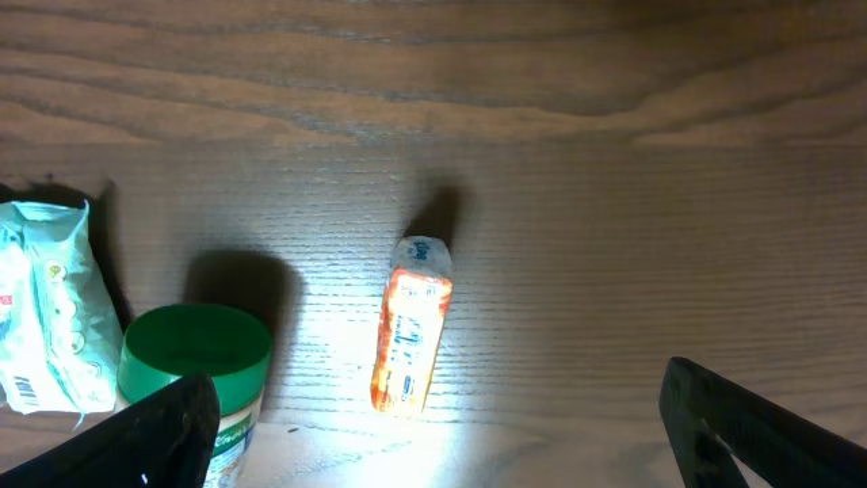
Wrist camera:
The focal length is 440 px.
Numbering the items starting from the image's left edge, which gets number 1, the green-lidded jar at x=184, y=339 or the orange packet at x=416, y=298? the green-lidded jar
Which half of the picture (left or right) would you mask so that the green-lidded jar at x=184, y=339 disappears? left
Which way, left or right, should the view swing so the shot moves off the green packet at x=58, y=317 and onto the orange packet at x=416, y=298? right
